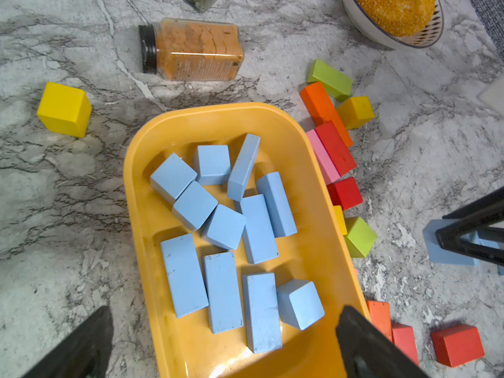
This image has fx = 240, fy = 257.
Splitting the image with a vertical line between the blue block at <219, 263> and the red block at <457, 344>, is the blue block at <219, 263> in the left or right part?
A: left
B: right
A: left
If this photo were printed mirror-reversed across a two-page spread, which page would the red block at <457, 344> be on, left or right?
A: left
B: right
A: left
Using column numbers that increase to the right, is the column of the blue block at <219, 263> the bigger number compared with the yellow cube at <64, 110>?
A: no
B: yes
B: yes
